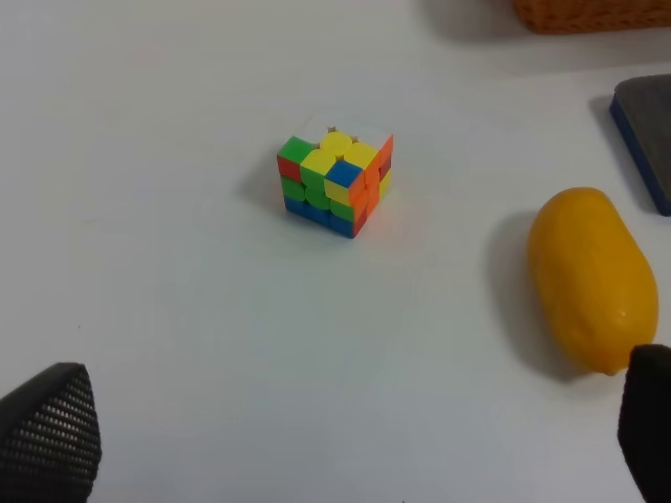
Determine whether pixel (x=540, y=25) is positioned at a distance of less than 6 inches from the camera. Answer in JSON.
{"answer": false}
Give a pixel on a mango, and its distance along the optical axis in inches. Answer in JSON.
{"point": [592, 279], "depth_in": 10.2}
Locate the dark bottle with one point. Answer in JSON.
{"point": null}
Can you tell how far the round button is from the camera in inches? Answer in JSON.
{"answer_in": null}
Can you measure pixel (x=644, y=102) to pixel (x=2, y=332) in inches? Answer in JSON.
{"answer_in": 13.4}
